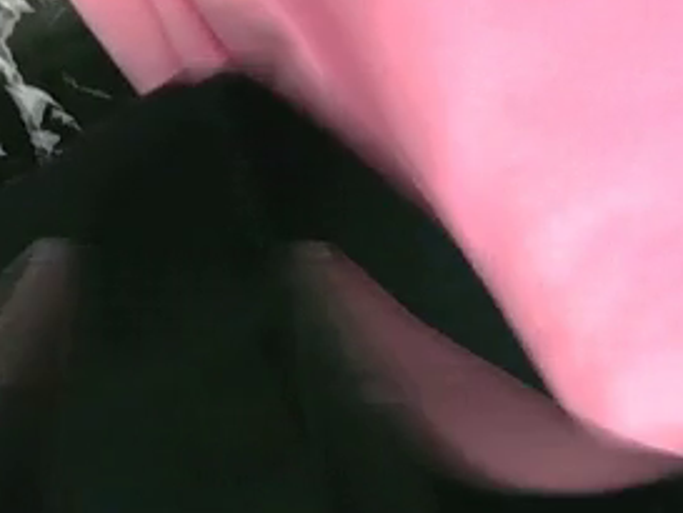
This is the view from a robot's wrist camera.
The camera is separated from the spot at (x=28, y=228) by 23.0 cm.
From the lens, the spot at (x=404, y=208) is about 22.7 cm away.
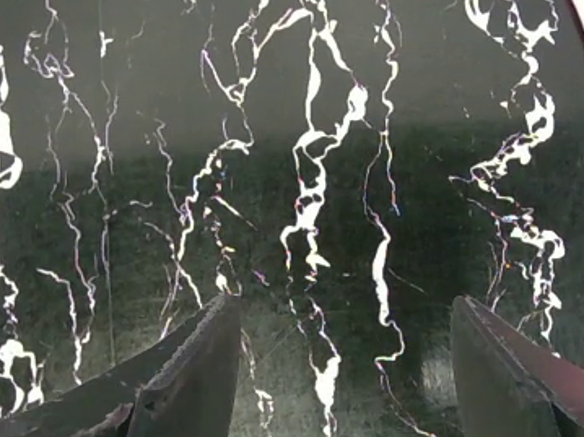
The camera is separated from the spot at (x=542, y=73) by 35.8 cm.
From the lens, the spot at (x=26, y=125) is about 40.5 cm away.
